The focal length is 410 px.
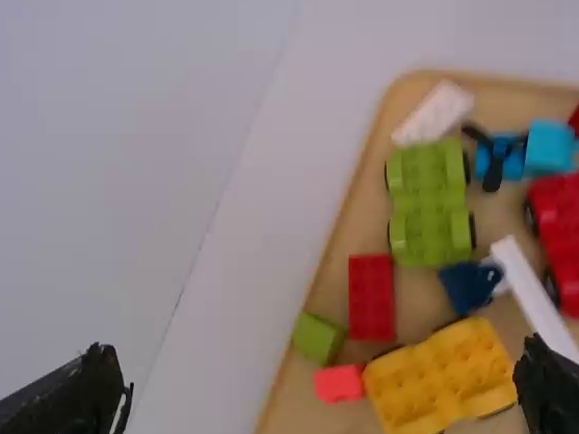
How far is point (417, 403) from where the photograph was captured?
208 millimetres

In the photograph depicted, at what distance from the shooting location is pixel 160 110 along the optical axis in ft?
1.228

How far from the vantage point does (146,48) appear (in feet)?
1.209

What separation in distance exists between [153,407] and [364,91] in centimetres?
33.4

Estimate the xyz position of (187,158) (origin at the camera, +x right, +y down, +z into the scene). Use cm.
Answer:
(-8.9, -5.2, 36.3)

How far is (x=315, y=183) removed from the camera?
0.307 m

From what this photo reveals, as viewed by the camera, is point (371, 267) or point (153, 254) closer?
point (371, 267)

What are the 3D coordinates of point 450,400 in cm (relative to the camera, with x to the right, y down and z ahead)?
(8.2, 9.4, 20.1)

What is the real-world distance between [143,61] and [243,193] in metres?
0.153

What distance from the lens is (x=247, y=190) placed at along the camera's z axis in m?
0.337

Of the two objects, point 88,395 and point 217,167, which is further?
point 217,167

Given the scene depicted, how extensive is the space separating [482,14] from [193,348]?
1.127ft

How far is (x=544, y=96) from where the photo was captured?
23.4cm

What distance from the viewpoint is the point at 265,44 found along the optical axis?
0.322m

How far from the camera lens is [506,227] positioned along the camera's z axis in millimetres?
246

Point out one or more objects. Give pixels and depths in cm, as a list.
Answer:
- small green block (317, 337): 26.1 cm
- white block (435, 113): 25.7 cm
- coral block (340, 383): 23.6 cm
- red brick (371, 297): 25.5 cm

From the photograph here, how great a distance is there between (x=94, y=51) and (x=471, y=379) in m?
0.380

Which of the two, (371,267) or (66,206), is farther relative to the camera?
(66,206)
